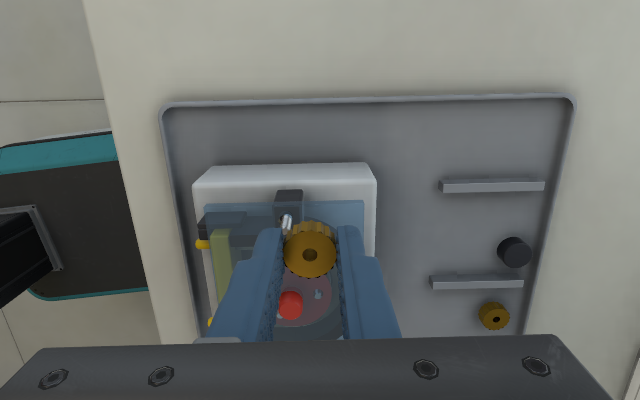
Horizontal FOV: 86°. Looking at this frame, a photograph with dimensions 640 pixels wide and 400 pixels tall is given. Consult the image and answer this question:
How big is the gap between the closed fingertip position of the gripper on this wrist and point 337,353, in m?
0.093

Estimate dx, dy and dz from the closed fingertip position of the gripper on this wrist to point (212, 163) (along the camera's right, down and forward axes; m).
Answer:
(-0.081, -0.050, 0.112)

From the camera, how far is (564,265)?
1.034ft

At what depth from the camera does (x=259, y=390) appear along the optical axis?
62 mm

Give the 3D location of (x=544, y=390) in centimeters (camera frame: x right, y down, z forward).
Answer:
(3.9, 3.3, 6.1)

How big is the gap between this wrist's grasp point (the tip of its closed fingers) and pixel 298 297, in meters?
0.067

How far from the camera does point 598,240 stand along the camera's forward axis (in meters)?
0.306

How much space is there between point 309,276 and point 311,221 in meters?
0.025

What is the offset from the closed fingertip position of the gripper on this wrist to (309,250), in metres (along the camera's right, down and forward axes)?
(0.000, 0.003, 0.002)

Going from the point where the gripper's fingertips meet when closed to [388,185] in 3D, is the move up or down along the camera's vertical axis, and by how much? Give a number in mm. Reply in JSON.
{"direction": "up", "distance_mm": 33}

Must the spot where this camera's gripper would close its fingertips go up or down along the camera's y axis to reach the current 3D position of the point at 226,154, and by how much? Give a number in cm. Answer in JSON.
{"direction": "up", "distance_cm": 5.7}

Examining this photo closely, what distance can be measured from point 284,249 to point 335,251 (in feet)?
0.074

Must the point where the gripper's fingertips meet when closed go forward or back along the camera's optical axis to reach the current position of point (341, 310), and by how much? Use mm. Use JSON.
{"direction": "back", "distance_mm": 39}

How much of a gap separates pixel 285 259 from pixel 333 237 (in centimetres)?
2.4

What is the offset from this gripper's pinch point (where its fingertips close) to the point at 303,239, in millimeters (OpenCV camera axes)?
(-3, -4, -12)

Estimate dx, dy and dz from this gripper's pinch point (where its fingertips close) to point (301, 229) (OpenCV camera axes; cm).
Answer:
(-0.4, -0.9, -1.2)

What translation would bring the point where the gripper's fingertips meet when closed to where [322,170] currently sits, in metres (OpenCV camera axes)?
(0.006, -0.043, 0.089)

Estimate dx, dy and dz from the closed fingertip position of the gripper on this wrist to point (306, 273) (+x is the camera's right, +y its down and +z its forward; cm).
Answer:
(-0.2, 1.2, -0.6)

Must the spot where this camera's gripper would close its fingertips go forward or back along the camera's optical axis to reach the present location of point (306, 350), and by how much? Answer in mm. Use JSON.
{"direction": "back", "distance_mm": 91}

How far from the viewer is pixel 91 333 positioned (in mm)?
1303
